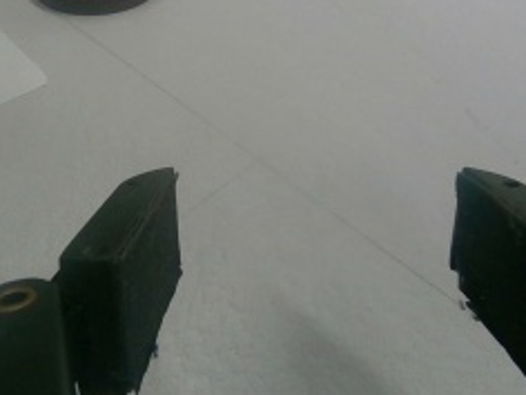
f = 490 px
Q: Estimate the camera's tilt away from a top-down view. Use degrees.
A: 38°.
